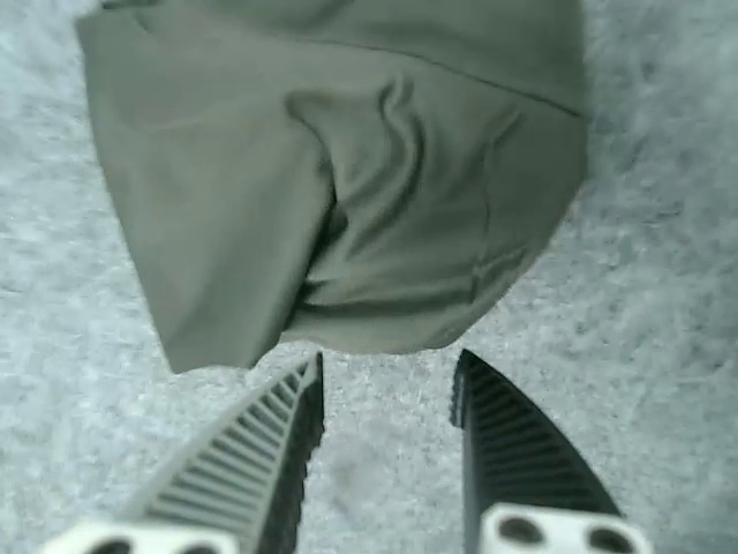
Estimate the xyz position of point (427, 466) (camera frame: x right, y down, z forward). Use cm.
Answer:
(2.6, 8.2, 22.6)

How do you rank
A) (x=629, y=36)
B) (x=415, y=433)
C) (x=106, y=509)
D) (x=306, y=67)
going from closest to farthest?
(x=306, y=67)
(x=629, y=36)
(x=415, y=433)
(x=106, y=509)

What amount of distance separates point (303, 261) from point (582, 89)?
110 millimetres

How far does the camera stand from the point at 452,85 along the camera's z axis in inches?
6.22

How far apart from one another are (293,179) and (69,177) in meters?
0.102

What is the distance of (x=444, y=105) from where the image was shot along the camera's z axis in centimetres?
16.0

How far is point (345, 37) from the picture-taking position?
0.513 feet

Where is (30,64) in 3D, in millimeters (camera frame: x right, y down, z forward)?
(-131, -83, 202)

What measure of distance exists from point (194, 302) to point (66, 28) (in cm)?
11.6

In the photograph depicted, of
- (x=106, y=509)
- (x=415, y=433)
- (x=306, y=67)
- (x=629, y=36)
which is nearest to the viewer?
(x=306, y=67)

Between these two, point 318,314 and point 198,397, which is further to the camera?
point 198,397

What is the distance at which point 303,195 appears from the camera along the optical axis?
0.173 metres

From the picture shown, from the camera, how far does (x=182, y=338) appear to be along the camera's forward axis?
19.3 centimetres

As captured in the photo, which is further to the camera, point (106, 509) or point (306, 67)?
point (106, 509)

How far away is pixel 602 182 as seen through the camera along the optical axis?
0.192 meters

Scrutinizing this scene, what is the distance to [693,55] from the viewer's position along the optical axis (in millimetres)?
180

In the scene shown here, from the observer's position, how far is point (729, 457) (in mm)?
210

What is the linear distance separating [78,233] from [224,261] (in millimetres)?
74

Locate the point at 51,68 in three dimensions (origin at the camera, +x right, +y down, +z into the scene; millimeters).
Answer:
(-123, -81, 202)

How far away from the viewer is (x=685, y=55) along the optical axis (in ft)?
0.592

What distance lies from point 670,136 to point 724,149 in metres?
0.020

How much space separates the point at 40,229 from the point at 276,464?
0.182m

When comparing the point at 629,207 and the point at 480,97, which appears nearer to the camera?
the point at 480,97
